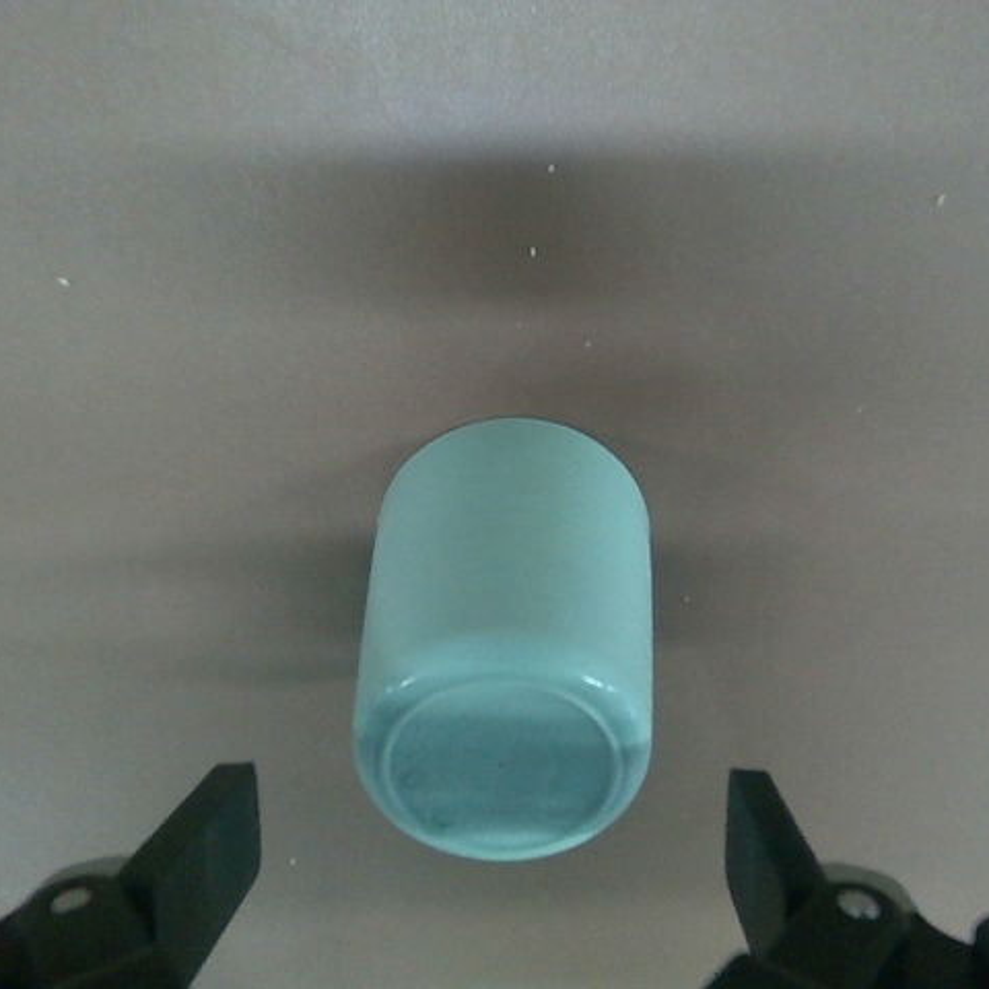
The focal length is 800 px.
My fingers reach the green cup near 507,666 once I move 0.3 centimeters right, 3.4 centimeters up and 2.5 centimeters back.
